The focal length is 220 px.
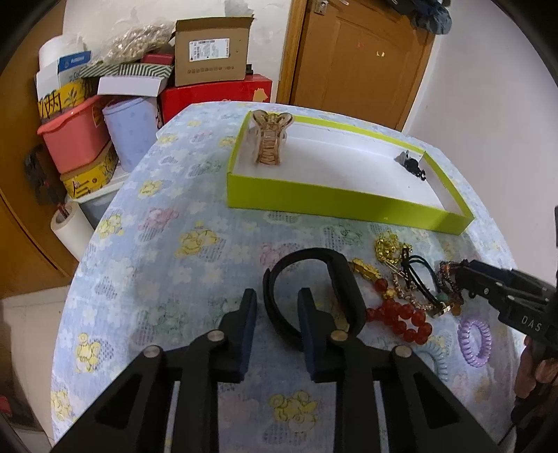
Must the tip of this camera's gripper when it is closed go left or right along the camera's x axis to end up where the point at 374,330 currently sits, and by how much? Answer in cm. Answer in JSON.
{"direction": "right", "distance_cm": 6.6}

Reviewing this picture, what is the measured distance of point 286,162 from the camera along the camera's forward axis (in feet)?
0.739

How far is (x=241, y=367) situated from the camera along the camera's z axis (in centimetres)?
6.6

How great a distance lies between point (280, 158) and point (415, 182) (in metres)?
0.194

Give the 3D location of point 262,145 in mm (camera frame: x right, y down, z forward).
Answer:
(-13, -91, 193)

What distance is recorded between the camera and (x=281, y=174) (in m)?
0.209

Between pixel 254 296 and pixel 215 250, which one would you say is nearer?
pixel 254 296

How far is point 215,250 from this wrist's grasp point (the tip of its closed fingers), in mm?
53

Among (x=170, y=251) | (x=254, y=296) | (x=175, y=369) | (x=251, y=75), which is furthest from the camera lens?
(x=251, y=75)

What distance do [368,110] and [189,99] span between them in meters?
0.938

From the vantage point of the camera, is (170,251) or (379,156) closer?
(170,251)

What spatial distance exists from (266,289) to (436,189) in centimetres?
28.5

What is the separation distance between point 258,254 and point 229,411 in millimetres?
105

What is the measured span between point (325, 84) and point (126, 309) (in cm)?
107.5

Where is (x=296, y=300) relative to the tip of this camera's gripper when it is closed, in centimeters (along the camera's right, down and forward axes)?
(1.3, 0.4, 0.2)

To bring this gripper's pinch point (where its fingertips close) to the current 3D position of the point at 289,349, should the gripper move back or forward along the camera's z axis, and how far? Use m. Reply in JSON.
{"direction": "back", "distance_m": 0.018}

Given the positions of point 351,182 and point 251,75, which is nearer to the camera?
point 351,182

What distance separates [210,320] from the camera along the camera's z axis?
11.7cm

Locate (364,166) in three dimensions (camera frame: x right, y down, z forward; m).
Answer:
(0.112, -0.093, 0.246)

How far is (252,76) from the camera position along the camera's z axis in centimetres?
66.2

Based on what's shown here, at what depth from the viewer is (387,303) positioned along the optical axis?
0.128m

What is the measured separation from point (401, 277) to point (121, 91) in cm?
74.8

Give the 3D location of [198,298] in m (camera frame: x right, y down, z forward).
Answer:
(-0.048, 0.037, 0.125)

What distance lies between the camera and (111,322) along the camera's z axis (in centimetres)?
10.2

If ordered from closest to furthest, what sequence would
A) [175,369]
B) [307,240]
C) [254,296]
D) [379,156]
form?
[175,369] < [254,296] < [307,240] < [379,156]

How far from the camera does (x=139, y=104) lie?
0.439 meters

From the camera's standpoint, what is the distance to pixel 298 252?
134mm
